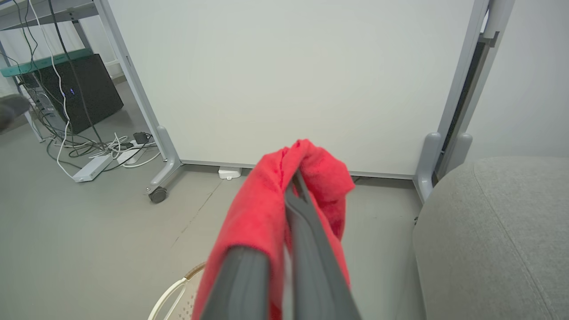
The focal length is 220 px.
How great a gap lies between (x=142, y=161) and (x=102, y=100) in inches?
42.80

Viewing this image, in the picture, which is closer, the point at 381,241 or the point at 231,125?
the point at 381,241

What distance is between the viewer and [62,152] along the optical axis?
4.322 feet

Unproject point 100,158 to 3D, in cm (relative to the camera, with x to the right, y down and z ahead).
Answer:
(-98.6, 0.0, 114.4)

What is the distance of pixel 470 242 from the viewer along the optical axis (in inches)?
11.06

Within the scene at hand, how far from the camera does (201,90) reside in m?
0.717

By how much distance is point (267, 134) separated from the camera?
76.1 cm

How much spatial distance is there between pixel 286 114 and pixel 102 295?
73.4cm

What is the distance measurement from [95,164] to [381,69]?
4.501 feet

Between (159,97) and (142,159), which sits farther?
(142,159)

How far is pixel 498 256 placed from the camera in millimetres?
239

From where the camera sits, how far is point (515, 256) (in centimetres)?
22.6

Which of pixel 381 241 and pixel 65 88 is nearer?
pixel 381 241

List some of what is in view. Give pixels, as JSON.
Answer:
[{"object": "black case", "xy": [75, 90]}, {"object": "shirt", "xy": [262, 209]}]

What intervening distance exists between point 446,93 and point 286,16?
0.458 metres

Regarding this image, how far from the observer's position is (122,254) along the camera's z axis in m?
0.666

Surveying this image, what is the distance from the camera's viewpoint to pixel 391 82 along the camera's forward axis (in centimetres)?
56.8

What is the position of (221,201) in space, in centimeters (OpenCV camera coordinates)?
(-23.0, 16.0, 81.9)
